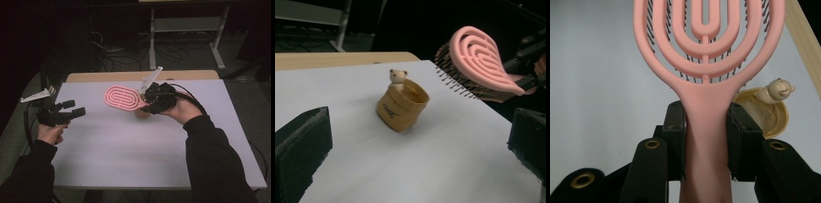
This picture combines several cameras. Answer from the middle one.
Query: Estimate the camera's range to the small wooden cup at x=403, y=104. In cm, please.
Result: It's roughly 32.0 cm from the lens.
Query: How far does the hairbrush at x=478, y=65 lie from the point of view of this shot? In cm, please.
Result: It's roughly 17.6 cm from the lens.
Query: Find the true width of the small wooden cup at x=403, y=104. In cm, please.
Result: 7.3 cm wide.
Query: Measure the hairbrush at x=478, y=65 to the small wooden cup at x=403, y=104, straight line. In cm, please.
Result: ~16.6 cm
